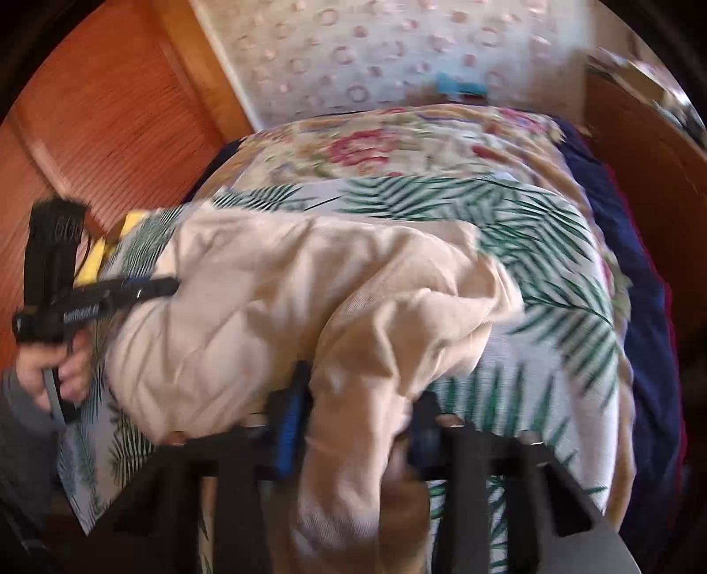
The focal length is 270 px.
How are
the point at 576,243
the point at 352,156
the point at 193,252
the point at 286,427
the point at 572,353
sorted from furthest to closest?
the point at 352,156 → the point at 193,252 → the point at 576,243 → the point at 572,353 → the point at 286,427

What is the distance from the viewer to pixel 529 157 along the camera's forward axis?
59.0 cm

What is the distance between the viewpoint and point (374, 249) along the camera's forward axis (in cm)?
13.4

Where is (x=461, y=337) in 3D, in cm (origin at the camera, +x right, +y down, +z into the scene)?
(4.2, 1.4, 9.9)

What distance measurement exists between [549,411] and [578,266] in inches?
3.78

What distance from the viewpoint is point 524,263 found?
0.145m

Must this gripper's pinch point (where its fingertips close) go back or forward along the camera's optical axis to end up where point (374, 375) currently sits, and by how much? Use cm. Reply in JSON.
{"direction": "back", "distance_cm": 4.1}

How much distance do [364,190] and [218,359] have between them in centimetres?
17.4

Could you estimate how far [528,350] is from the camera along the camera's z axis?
0.118 m

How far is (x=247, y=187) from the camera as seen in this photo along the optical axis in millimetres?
803

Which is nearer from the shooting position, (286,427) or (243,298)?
(286,427)

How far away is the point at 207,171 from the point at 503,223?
1.168 metres

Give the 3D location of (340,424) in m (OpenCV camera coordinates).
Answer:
(-0.004, 0.039, 0.081)

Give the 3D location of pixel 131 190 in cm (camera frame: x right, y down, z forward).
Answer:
(-76.7, -38.5, 65.9)

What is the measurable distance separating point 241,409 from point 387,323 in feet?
0.285

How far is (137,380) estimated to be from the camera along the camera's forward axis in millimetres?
139

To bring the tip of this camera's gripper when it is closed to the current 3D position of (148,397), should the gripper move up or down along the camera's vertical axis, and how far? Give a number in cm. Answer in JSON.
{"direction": "down", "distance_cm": 2.5}

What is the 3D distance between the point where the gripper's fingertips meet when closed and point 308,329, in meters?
0.032

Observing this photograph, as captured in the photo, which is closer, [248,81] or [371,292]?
[371,292]

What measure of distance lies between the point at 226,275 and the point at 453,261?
5.52 inches

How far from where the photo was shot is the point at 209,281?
0.558 feet

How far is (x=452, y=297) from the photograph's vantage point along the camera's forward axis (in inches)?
4.01

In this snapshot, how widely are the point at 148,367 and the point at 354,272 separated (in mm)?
151

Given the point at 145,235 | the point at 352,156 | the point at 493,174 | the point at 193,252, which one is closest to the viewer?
the point at 193,252

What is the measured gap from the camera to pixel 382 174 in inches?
26.24

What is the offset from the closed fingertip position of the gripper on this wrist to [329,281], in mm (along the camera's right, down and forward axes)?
(-12, -47, 6)

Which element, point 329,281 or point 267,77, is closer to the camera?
point 329,281
